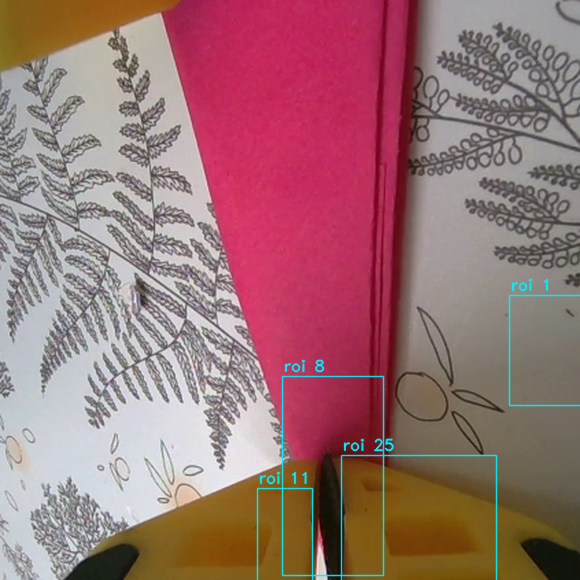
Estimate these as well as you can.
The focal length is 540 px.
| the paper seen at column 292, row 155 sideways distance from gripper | 0.6 cm to the left |
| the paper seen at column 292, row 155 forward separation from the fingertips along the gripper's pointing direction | 1.3 cm |
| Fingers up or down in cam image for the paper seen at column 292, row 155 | up |
